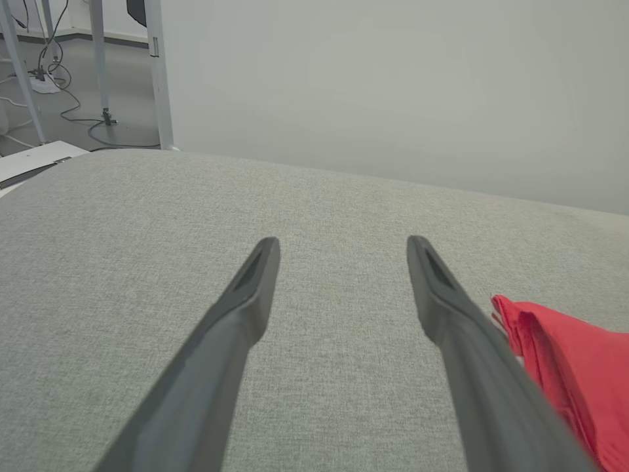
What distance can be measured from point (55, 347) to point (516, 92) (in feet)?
2.28

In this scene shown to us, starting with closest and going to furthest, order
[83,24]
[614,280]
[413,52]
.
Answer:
[614,280], [413,52], [83,24]

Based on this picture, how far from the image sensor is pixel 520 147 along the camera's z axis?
593 millimetres

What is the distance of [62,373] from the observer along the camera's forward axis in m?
0.18

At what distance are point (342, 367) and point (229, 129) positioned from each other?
54.8cm

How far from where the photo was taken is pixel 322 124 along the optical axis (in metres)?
0.60

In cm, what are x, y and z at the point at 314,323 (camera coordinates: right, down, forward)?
(0.1, 6.0, 22.1)

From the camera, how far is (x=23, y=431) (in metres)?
0.15

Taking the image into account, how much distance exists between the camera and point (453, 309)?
7.8 cm

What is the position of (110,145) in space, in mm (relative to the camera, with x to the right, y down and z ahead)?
(-684, -303, 1085)

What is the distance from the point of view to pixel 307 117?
1.963 feet

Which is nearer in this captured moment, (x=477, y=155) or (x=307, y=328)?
(x=307, y=328)

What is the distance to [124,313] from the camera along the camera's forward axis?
0.688 ft

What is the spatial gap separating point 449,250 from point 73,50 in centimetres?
270.4

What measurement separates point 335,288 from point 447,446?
121 mm

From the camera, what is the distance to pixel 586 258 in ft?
1.09

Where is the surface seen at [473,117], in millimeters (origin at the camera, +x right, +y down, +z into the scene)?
(295, -220, 571)

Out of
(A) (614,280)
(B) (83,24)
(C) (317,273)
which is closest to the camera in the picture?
(C) (317,273)

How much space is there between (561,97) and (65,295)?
74.4cm

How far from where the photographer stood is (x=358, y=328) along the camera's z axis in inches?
8.76

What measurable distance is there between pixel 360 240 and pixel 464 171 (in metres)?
0.45

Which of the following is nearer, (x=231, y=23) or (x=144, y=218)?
(x=144, y=218)

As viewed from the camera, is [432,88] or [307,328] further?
[432,88]
